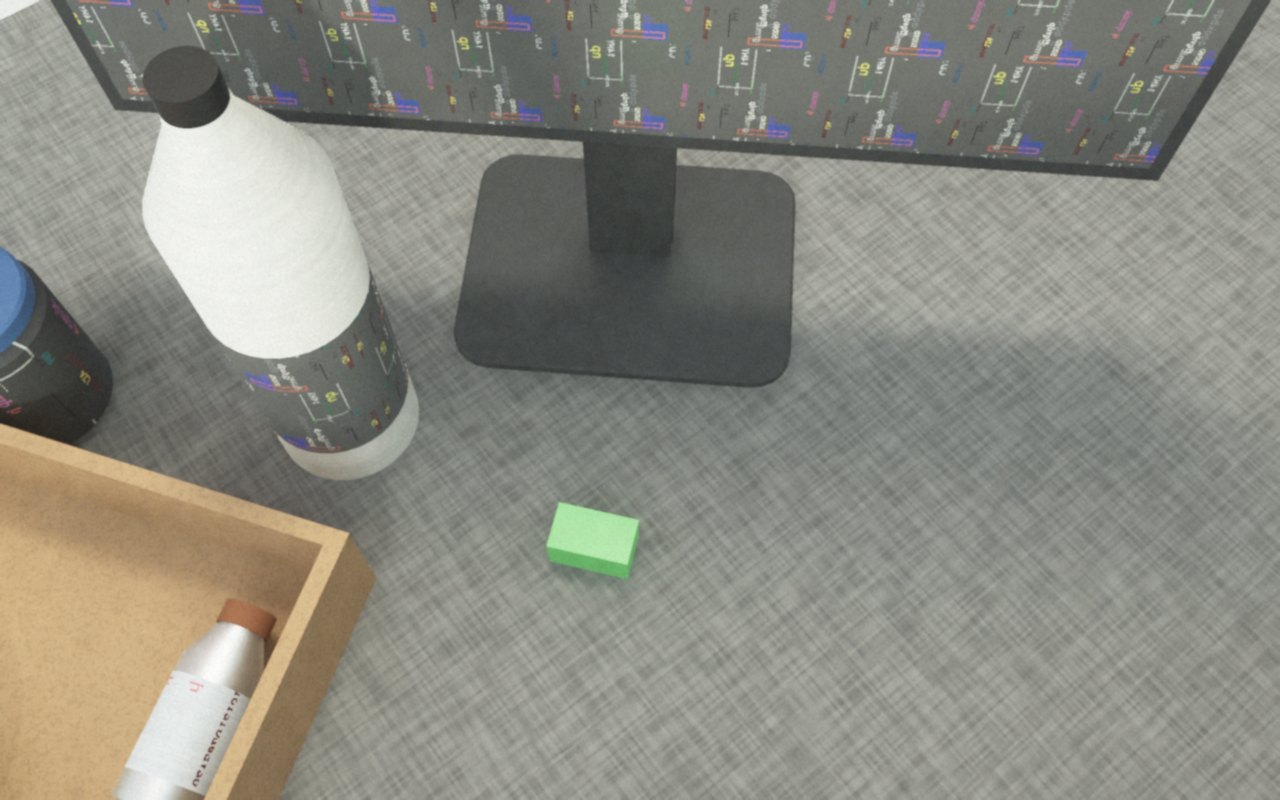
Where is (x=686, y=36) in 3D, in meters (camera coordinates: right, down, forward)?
(0.024, -0.185, 0.600)

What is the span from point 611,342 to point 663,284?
56mm

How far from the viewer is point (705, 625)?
690mm

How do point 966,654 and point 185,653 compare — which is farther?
point 966,654

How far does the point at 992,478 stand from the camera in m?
0.732

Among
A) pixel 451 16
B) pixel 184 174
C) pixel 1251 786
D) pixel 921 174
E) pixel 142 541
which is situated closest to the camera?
pixel 184 174

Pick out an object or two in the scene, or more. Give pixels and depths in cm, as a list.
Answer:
- bottle (275, 270): 53.2 cm
- block (593, 540): 68.7 cm

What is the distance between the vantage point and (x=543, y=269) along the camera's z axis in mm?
791

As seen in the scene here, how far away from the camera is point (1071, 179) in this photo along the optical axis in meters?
0.837

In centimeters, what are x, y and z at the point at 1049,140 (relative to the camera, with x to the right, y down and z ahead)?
(22.4, -14.2, 64.6)

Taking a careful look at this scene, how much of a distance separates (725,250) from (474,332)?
0.177 meters

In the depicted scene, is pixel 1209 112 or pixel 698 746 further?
pixel 1209 112

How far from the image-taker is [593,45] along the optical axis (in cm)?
61.1

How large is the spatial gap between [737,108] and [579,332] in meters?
0.193

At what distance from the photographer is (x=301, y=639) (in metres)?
0.612

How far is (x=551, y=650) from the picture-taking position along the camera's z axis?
683mm

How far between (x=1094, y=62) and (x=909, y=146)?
107 mm

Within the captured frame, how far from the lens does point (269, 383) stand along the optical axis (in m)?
0.620
